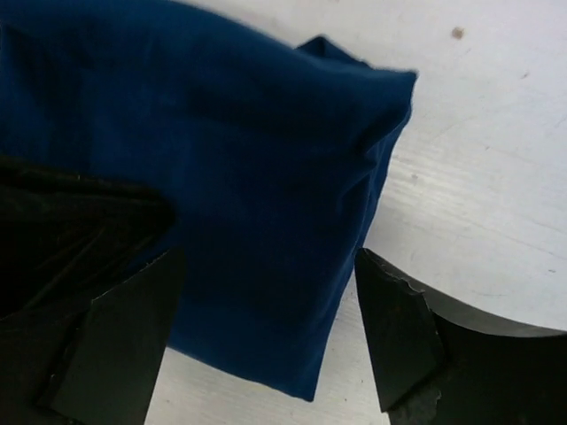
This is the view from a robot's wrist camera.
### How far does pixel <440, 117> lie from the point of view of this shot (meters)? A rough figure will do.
0.20 m

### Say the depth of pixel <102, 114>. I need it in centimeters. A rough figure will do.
20 cm

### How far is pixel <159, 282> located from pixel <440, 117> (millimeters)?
174 mm

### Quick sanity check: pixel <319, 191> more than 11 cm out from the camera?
yep

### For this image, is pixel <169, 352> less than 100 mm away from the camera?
nope

